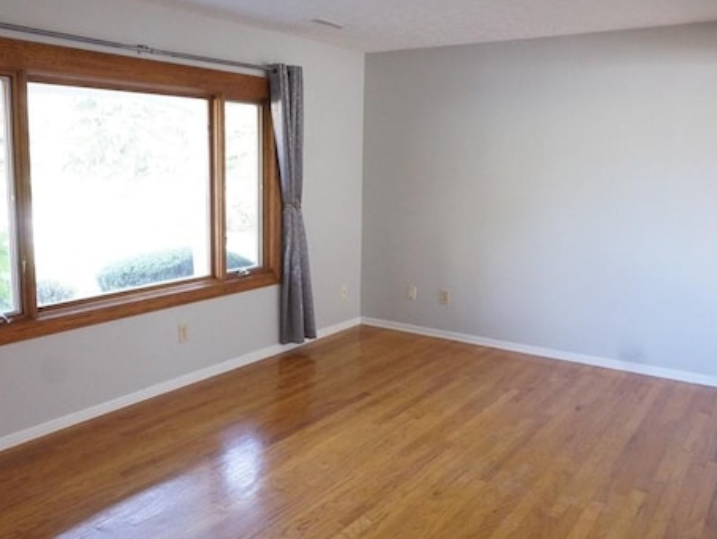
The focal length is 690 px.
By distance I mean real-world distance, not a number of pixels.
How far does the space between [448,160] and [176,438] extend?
3167 millimetres

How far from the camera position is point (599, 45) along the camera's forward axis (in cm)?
488

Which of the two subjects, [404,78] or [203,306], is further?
[404,78]

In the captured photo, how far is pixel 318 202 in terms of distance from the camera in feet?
18.2

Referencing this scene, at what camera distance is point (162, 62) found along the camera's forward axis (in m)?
4.03

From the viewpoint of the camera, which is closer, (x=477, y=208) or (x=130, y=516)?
(x=130, y=516)

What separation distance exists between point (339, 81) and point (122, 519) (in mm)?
3899

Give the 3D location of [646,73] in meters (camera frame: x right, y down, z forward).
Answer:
(1.91, -1.30, 4.74)

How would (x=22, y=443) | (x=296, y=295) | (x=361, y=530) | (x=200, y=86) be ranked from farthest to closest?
(x=296, y=295), (x=200, y=86), (x=22, y=443), (x=361, y=530)

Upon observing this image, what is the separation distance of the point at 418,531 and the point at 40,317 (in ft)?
7.25

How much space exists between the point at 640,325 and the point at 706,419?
0.96 metres

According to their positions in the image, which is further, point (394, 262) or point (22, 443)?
point (394, 262)

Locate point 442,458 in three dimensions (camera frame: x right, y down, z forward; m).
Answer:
(0.41, 0.94, 3.48)

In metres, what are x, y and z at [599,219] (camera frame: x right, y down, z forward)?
(1.70, -0.36, 5.04)

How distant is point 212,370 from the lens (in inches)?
183

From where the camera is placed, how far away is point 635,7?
4.03 m

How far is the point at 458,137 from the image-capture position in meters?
5.54

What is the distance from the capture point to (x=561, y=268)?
5.23 m

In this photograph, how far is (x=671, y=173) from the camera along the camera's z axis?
187 inches

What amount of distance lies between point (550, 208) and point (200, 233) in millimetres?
2569

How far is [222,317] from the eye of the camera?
185 inches

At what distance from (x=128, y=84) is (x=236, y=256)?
1.50m

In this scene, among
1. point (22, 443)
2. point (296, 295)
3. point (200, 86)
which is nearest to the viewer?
point (22, 443)
